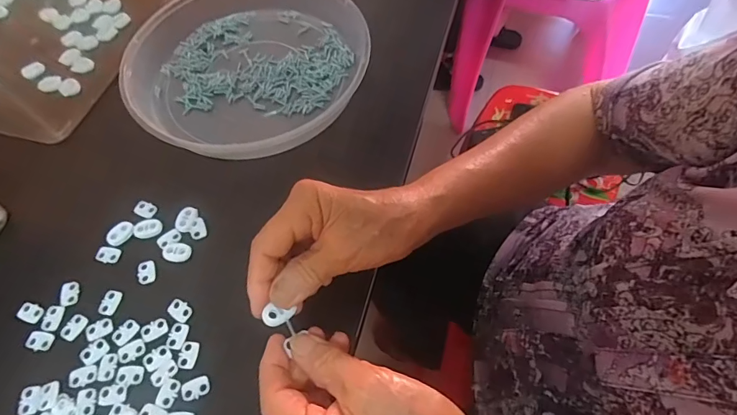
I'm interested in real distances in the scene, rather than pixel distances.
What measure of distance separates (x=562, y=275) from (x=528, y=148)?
106 millimetres

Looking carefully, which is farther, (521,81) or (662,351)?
(521,81)

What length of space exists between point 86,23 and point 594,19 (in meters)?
1.124

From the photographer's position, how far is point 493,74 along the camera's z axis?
1.491 meters

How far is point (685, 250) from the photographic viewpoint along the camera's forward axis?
23.3cm

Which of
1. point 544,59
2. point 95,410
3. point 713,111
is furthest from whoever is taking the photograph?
point 544,59

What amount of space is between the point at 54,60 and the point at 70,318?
307 millimetres

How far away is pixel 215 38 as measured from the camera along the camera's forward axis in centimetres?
48.0

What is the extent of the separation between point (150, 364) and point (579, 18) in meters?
1.213

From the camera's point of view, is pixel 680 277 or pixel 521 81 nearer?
pixel 680 277

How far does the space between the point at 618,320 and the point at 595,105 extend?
6.45 inches

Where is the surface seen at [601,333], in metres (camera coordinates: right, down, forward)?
(0.148, 0.080, 0.275)

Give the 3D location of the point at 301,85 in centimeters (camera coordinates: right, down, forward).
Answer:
(-6.7, -12.3, 43.7)

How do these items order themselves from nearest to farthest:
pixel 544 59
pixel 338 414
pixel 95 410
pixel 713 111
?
1. pixel 338 414
2. pixel 713 111
3. pixel 95 410
4. pixel 544 59

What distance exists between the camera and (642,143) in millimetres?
299

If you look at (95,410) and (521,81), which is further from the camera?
(521,81)

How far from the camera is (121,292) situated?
1.110 ft

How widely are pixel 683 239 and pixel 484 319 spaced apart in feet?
0.800

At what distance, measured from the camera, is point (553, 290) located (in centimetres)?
34.3

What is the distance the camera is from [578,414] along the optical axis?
30.3 centimetres

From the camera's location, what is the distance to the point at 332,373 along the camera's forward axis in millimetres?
241

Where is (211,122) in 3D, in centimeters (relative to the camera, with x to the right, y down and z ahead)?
(-15.3, -8.3, 42.4)

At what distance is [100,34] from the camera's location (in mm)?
494
